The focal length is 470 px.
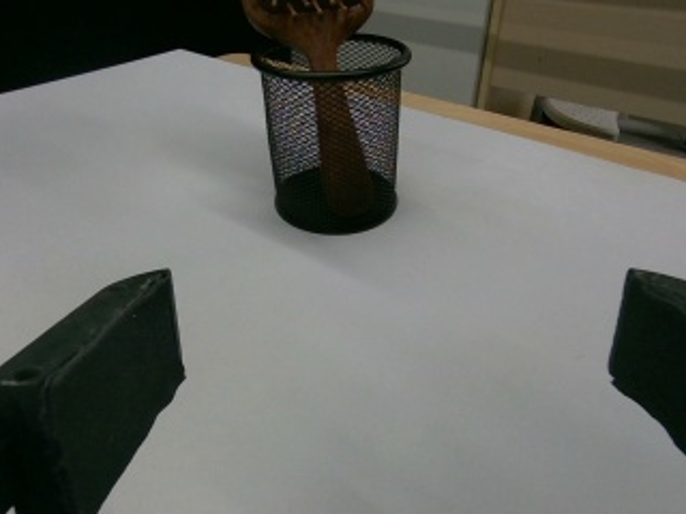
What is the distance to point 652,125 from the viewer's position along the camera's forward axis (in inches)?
72.98

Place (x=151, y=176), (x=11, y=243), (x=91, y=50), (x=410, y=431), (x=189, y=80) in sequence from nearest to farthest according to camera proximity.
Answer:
(x=410, y=431), (x=11, y=243), (x=151, y=176), (x=189, y=80), (x=91, y=50)

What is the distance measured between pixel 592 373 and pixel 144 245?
25.0 cm

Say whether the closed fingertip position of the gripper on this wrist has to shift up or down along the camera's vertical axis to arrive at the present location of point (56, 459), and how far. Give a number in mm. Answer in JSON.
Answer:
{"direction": "down", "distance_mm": 19}

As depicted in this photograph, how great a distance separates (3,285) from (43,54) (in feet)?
2.705

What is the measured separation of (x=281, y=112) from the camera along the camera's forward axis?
0.841ft

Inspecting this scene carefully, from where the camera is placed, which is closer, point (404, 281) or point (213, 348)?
point (213, 348)

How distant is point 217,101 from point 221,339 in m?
0.332

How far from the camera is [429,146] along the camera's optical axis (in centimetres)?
39.2

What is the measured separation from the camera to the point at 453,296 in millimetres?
245

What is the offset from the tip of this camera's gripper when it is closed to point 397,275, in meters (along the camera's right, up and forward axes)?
(0.019, -0.004, 0.147)

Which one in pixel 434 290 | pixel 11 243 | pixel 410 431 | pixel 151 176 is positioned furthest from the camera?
pixel 151 176

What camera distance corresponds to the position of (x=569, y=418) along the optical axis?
0.186 metres

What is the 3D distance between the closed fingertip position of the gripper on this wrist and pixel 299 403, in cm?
10.3

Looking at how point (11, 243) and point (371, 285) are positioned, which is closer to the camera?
point (371, 285)

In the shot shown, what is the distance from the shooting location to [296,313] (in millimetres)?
236

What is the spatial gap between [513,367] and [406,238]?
10.7cm

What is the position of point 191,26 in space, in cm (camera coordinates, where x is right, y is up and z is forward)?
(-36.6, 56.0, 113.4)

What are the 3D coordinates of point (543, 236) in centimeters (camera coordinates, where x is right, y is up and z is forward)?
(12.6, 1.3, 28.8)

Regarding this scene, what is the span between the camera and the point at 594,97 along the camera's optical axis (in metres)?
1.294

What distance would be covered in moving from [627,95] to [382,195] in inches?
50.14

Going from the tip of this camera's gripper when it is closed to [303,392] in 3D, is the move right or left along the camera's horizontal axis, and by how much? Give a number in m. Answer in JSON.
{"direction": "left", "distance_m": 0.028}

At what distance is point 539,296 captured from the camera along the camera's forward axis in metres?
0.245

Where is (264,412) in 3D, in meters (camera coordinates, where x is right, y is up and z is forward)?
(-0.032, -0.064, 0.191)

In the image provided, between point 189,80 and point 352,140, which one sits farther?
point 189,80

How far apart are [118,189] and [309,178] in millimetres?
155

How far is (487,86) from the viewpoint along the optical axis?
1452 mm
